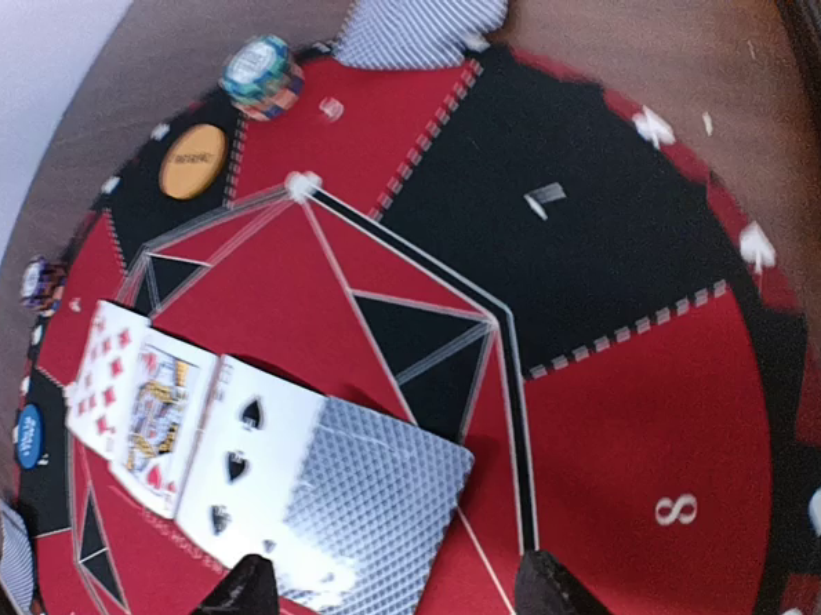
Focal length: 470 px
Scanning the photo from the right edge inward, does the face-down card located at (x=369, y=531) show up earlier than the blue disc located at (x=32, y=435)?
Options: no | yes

yes

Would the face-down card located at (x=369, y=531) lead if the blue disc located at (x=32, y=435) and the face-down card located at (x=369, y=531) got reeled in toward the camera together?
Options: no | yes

yes

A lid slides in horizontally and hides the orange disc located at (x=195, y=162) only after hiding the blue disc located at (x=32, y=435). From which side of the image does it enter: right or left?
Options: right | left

left

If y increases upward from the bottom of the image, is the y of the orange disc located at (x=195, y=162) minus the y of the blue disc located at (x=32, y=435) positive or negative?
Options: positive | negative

positive

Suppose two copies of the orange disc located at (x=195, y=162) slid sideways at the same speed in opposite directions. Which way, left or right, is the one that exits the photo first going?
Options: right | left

left

